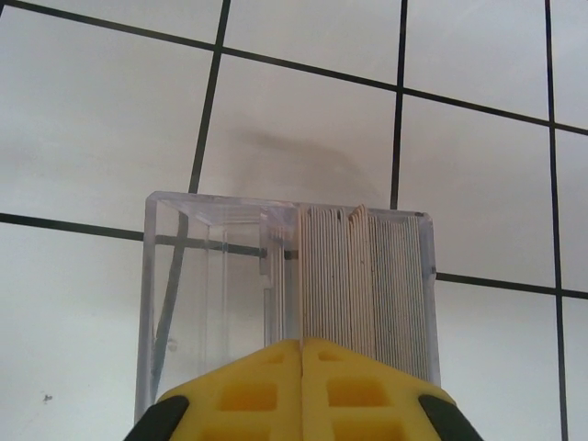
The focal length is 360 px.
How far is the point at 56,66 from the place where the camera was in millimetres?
166

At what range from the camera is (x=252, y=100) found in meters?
0.18

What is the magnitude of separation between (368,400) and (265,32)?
7.20 inches

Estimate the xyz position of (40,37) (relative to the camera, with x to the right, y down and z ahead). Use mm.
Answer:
(-117, -87, 167)

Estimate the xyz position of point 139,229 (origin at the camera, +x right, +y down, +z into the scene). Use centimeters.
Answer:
(-6.8, 0.2, 16.0)

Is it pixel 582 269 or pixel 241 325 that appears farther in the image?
pixel 582 269

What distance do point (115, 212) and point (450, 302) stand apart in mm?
166

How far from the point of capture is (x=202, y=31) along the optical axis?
0.601 ft

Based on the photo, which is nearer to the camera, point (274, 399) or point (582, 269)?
point (274, 399)

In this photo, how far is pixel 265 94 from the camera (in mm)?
184

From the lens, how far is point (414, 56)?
206mm

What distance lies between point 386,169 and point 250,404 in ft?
0.48

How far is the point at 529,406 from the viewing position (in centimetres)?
18.1

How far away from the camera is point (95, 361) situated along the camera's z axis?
14.7 centimetres

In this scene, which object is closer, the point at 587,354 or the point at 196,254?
the point at 196,254

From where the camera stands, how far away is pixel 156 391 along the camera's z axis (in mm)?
148

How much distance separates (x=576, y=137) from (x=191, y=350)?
25.0cm

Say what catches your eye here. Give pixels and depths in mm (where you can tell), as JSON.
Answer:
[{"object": "clear plastic case", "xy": [212, 286]}, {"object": "credit cards", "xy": [363, 277], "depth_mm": 95}]
